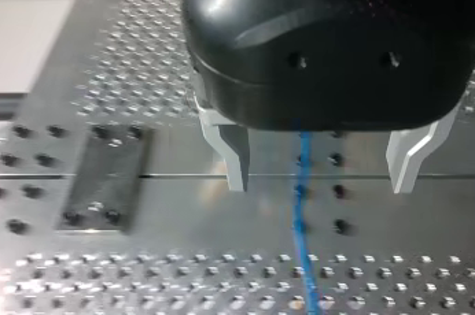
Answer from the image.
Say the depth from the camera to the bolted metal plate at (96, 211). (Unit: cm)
31.4
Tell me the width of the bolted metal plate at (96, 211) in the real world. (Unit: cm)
5.2
